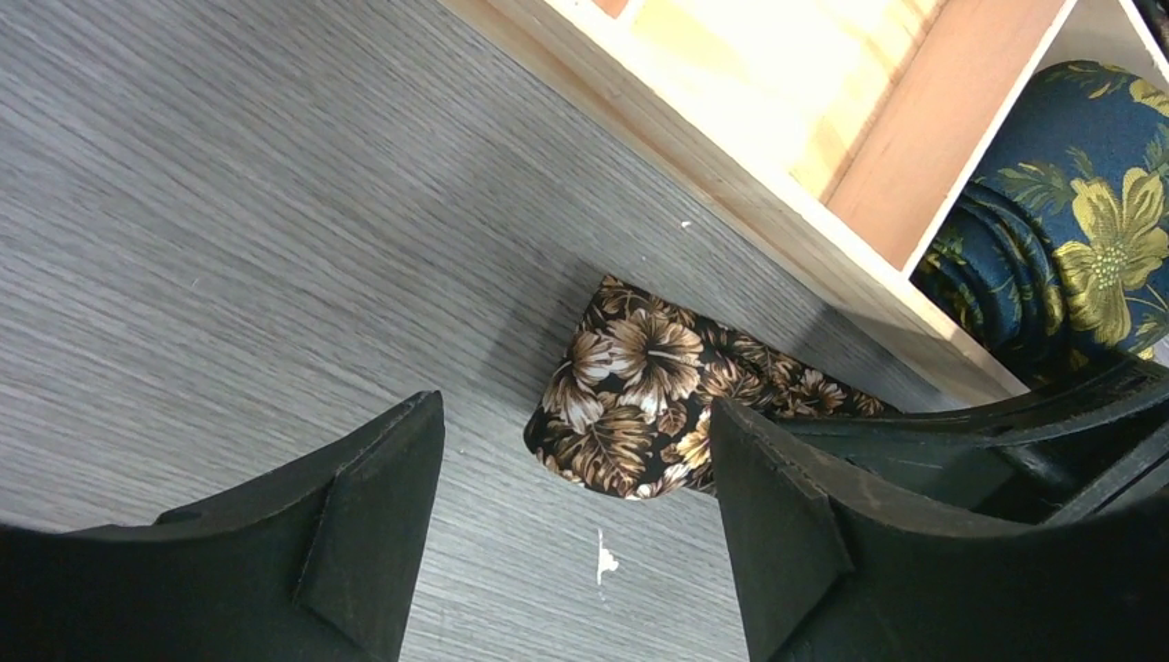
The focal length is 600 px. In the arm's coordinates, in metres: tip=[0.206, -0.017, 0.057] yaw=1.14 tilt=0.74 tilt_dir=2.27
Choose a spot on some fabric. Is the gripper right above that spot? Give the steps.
Fabric: at (619, 426)
Spot straight below the gripper: (522, 360)
Gap right in the image ≈ 0.018 m
Gap up in the image ≈ -0.012 m
Image right, in the arm's axes = (cos(yaw), sin(yaw)) = (cos(1.14), sin(1.14)) = (0.418, 0.909)
Image up, in the arm's axes = (-sin(yaw), cos(yaw)) = (-0.909, 0.418)
Move = gap right × image right + gap up × image up = 0.018 × (0.418, 0.909) + (-0.012) × (-0.909, 0.418) = (0.018, 0.011) m
New position = tip + move = (0.206, -0.017) + (0.018, 0.011) = (0.224, -0.006) m
Length of the move = √(0.018² + 0.011²) = 0.021 m
Lined up (within 0.02 m)? 0.021 ≥ 0.02, so no
